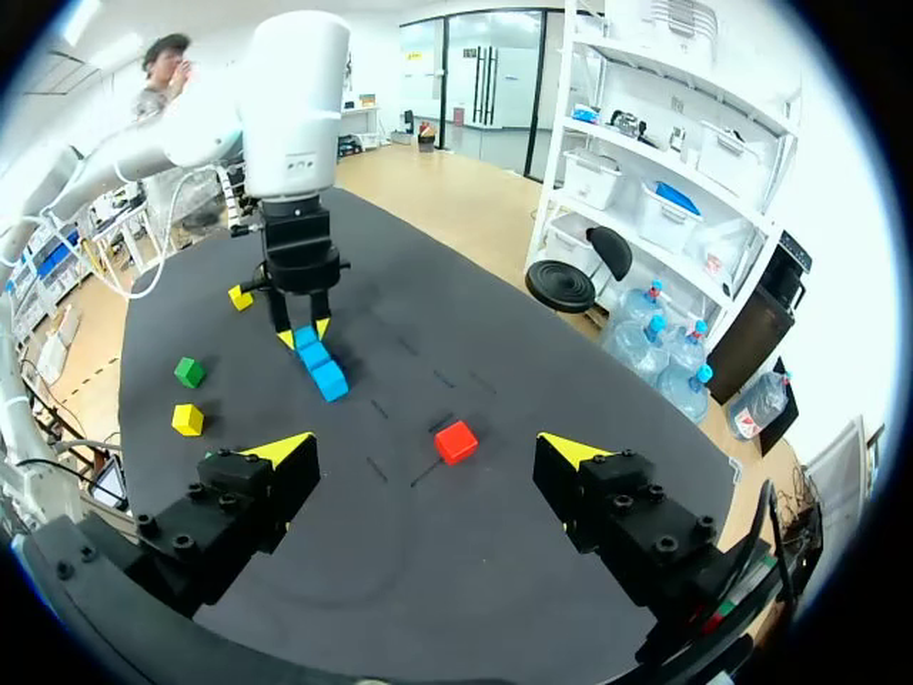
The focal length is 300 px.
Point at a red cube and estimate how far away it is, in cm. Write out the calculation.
Location: (454, 441)
Edge pixels: (440, 452), (471, 434)
Apparent size = √((471 − 440)² + (452 − 434)²) = 36 px
Physical size ≈ 3.5 cm
Depth = focal length × physical size ÷ apparent size = 300 × 3.5 ÷ 36 = 29.2 cm
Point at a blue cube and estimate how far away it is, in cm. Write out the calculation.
Location: (328, 377)
Edge pixels: (322, 364), (339, 398)
Apparent size = √((339 − 322)² + (398 − 364)²) = 38 px
Physical size ≈ 4.3 cm
Depth = focal length × physical size ÷ apparent size = 300 × 4.3 ÷ 38 = 33.9 cm
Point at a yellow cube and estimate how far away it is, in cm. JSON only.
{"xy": [189, 417], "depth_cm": 26.0}
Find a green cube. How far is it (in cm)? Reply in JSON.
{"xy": [189, 370], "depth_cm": 31.0}
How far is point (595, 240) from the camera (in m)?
1.091
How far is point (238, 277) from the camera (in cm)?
49.4
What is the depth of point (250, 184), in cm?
21.3
